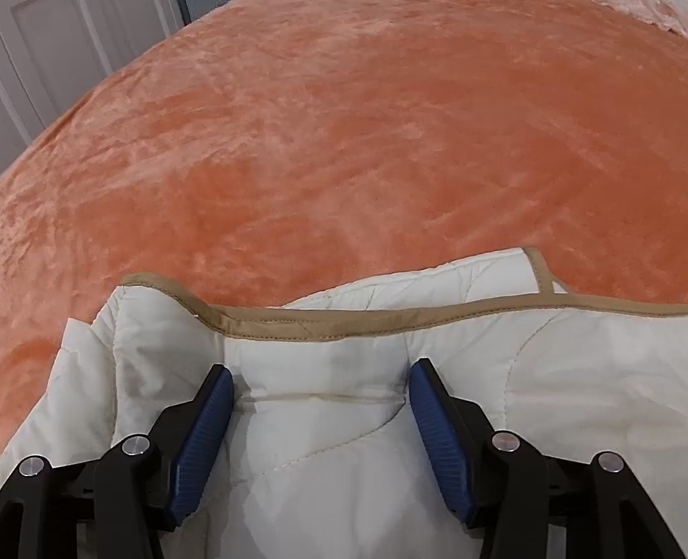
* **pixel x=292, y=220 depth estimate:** 18.9cm
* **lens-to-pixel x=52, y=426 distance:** 8.9cm
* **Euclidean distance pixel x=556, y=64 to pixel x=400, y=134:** 25.4cm
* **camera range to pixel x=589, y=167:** 20.6cm
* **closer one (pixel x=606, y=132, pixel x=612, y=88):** pixel x=606, y=132
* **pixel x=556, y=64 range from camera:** 31.8cm
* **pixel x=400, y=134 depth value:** 23.4cm
